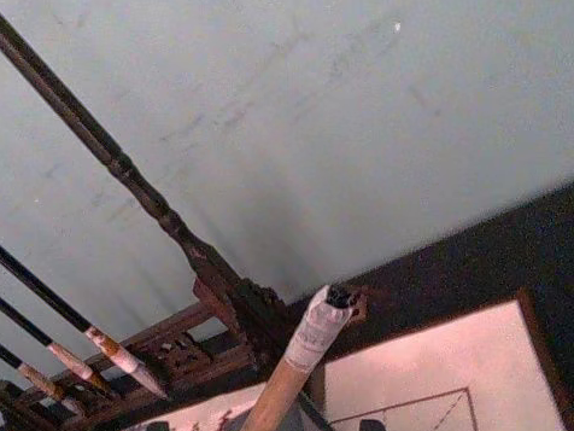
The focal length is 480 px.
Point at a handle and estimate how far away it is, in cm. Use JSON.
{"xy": [327, 314], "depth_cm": 17.2}
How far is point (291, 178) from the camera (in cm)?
36.6
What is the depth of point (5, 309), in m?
0.321
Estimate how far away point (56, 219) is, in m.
0.434
